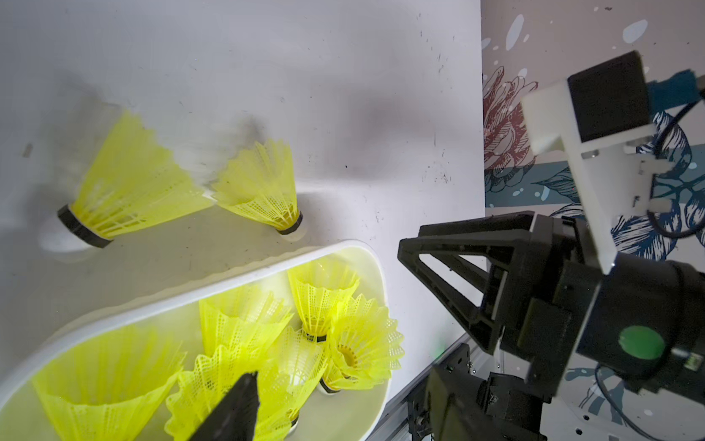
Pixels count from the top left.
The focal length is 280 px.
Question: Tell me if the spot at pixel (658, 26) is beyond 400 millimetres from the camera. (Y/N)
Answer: Y

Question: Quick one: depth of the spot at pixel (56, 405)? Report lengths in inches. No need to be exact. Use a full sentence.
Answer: The depth of the spot at pixel (56, 405) is 5 inches.

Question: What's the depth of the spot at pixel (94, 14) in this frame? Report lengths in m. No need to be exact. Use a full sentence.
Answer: From the lens, the spot at pixel (94, 14) is about 0.16 metres away.

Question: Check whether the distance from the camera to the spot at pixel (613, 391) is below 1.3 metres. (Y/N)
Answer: Y

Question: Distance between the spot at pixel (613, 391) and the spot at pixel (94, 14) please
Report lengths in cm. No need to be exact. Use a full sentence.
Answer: The distance of the spot at pixel (613, 391) from the spot at pixel (94, 14) is about 89 centimetres.

